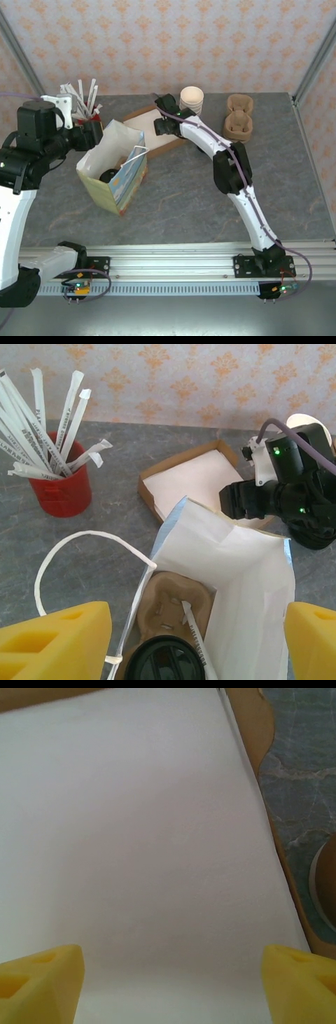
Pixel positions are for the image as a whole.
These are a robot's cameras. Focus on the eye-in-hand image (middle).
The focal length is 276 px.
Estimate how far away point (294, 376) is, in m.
0.61
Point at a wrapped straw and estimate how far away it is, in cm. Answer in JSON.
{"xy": [192, 627], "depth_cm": 43.2}
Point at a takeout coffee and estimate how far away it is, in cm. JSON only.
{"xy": [161, 663], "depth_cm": 29.3}
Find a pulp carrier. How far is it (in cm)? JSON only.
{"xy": [170, 599], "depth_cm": 46.1}
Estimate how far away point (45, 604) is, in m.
0.42
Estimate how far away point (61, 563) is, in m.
0.45
